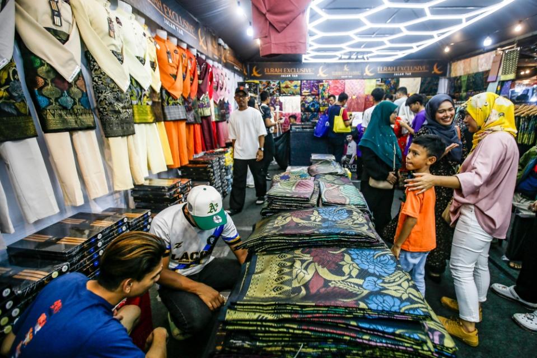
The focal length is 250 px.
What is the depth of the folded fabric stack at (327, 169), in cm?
223.0
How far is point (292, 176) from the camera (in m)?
1.971
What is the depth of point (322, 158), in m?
2.804
